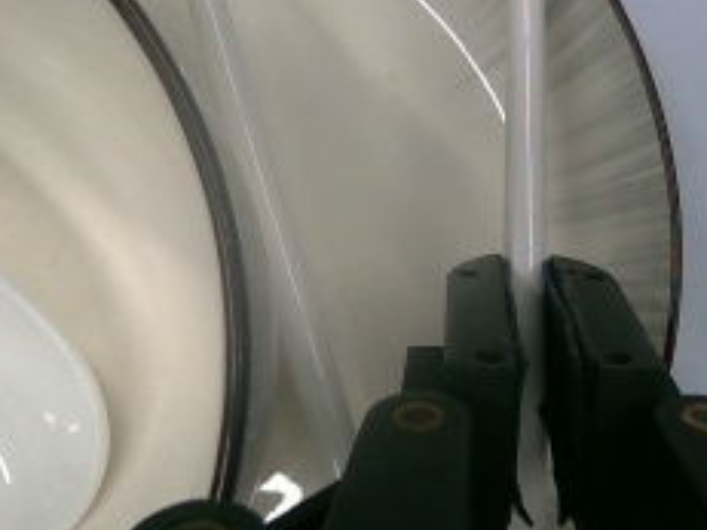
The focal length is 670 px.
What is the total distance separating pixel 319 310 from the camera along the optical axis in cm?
12.9

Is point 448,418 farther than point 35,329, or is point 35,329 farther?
point 35,329

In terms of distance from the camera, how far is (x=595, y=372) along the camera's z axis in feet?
0.237

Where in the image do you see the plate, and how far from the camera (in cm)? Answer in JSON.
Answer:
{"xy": [622, 209], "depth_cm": 11.1}

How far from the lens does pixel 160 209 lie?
4.50 inches

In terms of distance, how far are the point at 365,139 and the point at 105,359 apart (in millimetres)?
60

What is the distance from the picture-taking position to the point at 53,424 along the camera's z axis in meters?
0.110

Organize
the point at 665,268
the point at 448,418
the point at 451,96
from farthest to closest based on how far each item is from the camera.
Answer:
the point at 451,96, the point at 665,268, the point at 448,418

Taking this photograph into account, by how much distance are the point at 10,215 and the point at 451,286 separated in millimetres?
76

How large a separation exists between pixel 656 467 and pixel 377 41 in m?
0.093

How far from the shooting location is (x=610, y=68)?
0.361 ft

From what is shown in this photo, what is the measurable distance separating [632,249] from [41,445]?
0.331 feet

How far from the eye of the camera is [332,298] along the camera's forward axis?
12.9 centimetres

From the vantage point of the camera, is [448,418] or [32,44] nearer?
[448,418]

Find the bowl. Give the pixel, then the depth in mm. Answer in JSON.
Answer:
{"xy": [16, 163], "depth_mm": 120}

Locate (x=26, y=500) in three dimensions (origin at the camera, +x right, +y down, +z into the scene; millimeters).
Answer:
(-51, 37, 112)

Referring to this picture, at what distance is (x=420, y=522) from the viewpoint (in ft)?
0.182

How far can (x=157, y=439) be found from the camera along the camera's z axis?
4.51 inches

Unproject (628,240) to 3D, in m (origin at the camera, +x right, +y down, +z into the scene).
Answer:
(0.048, -0.004, 0.110)
